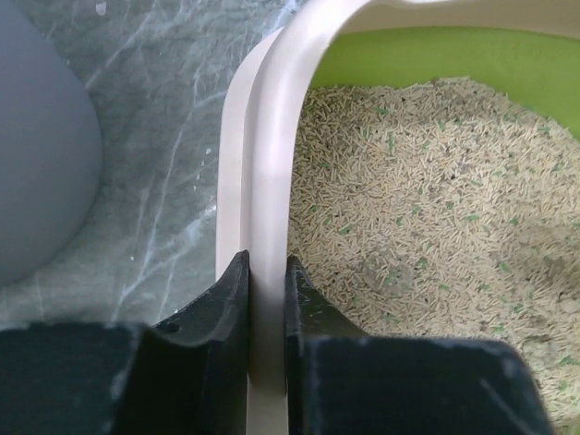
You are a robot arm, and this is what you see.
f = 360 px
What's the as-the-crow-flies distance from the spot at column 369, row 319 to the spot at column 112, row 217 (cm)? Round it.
20 centimeters.
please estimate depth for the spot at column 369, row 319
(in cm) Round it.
25 centimeters.
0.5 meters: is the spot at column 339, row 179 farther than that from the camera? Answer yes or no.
No.
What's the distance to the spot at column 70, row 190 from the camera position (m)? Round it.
0.23 meters.
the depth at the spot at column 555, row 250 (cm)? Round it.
27 centimeters.
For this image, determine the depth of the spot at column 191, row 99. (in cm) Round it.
27 centimeters.
